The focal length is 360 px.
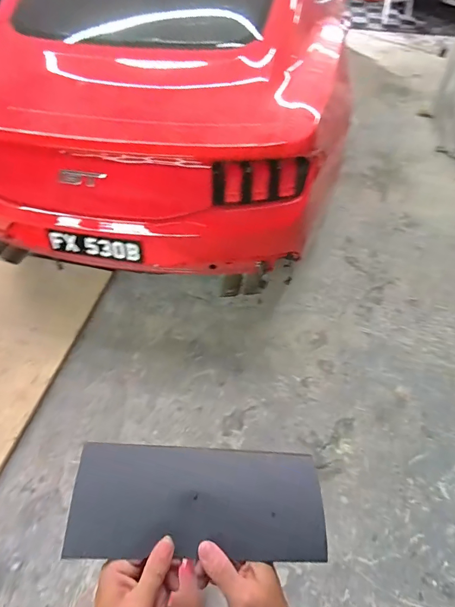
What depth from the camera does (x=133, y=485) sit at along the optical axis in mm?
393

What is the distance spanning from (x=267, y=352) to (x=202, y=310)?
41.6cm

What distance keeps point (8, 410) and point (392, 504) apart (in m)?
1.609

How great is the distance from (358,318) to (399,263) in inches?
15.68

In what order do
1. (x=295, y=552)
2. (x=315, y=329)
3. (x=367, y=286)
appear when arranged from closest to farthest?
(x=295, y=552) < (x=315, y=329) < (x=367, y=286)

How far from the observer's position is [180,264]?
149.2 centimetres

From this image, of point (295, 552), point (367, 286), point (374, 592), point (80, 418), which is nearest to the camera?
point (295, 552)

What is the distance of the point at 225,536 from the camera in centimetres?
37.8

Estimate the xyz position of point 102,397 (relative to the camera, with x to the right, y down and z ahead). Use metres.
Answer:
(-0.569, 0.428, 1.626)

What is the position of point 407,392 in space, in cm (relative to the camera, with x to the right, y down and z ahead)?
(82.6, 41.2, 167.5)

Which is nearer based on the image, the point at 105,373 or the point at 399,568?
the point at 399,568

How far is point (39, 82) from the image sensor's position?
1.796 meters

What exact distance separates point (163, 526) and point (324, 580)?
3.884 ft

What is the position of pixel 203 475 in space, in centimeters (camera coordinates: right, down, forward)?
(-2.7, 19.3, 40.2)

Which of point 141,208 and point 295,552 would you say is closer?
point 295,552

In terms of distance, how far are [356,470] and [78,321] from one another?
4.817 feet

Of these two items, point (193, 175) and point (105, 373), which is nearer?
point (193, 175)

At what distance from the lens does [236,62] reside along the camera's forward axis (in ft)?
4.627

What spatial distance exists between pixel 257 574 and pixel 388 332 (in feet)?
5.685

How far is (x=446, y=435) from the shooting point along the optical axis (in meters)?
1.488

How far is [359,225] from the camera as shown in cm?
240.0

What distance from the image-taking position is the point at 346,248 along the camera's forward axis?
7.234 ft

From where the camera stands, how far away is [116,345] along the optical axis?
1.813 metres
